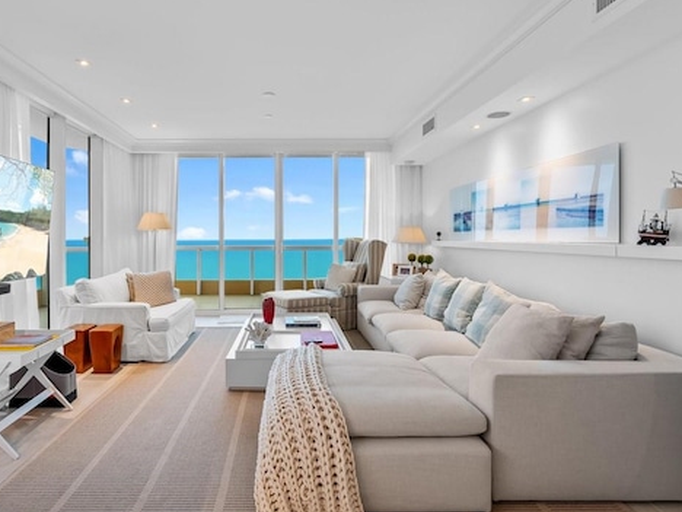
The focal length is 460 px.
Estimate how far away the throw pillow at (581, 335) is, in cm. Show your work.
Edges: (558, 358), (604, 316)
True span ~ 32.8 cm
Apparent span = sqrt((604 - 558)**2 + (358 - 316)**2) = 62 px
Distance = focal length * true span / apparent span = 460 * 32.8 / 62 = 243.4 cm
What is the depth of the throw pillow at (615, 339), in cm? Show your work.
Edges: (588, 353), (638, 353)
True span ~ 25.7 cm
Apparent span = 638 - 588 = 50 px
Distance = focal length * true span / apparent span = 460 * 25.7 / 50 = 236.4 cm
